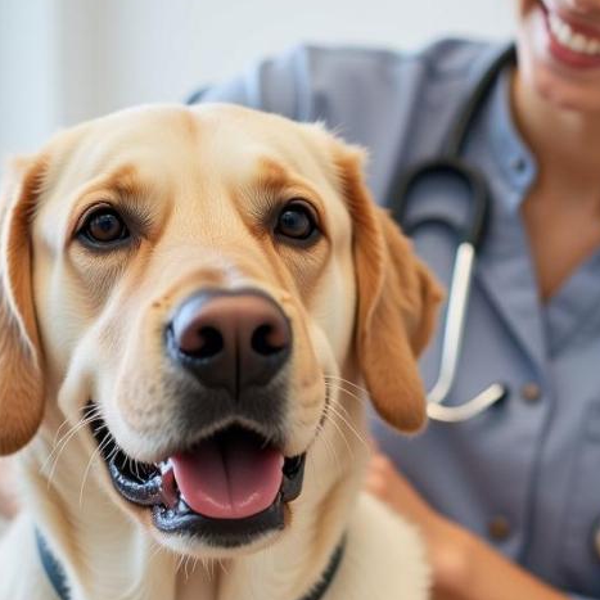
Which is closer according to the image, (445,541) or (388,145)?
(445,541)

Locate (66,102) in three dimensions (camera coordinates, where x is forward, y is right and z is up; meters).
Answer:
(3.08, -0.58, 0.49)

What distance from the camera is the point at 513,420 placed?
158cm

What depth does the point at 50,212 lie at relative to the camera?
1.13 m

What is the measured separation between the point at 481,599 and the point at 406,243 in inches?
17.1

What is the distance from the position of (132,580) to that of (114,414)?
20 centimetres

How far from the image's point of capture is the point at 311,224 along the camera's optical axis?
1.16 meters

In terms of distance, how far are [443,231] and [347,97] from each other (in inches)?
9.5

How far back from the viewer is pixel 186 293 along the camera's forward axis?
3.11 ft

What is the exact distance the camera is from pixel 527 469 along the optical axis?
157 centimetres

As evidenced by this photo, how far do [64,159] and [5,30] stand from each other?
210cm

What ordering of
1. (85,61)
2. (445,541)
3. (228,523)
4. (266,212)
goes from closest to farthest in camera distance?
(228,523) < (266,212) < (445,541) < (85,61)

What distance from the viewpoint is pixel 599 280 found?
163 cm

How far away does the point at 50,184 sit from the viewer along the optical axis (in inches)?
45.1

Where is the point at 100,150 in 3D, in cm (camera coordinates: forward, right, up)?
(112, -18, 14)

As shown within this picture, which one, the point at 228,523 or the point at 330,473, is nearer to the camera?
the point at 228,523

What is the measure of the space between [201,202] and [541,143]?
30.1 inches

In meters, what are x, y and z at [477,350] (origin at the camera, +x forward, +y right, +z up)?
(1.64, 0.24, -0.07)

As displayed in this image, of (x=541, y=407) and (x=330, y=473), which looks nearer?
(x=330, y=473)

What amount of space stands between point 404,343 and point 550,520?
493 mm

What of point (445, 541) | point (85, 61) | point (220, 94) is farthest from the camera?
point (85, 61)

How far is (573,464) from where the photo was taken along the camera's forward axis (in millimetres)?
1572

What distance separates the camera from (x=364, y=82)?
176 centimetres
